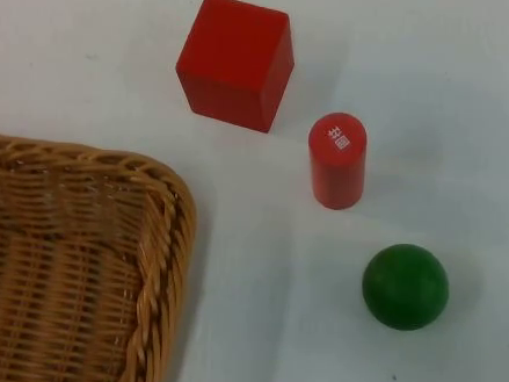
The estimated width of the green ball near (x=405, y=279) is 4 centimeters.
The distance separating the basket near (x=65, y=240) and the green ball near (x=405, y=279) is roughly 19 centimeters.
The depth of the basket near (x=65, y=240) is 39 centimeters.
